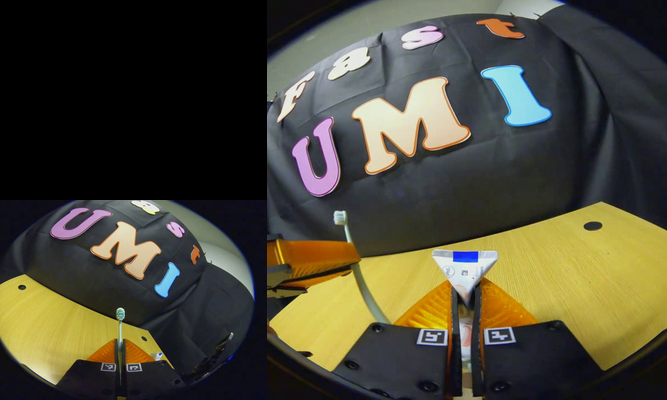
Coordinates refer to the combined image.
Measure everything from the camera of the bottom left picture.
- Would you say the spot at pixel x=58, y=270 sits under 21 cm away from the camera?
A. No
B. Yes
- A.
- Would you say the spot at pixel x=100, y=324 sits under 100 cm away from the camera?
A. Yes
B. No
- A.
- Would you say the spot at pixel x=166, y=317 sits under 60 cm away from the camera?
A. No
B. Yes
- A.
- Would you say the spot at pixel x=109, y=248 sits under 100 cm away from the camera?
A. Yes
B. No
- A.
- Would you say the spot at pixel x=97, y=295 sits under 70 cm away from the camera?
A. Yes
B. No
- A.
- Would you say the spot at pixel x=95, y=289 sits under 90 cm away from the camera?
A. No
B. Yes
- B.
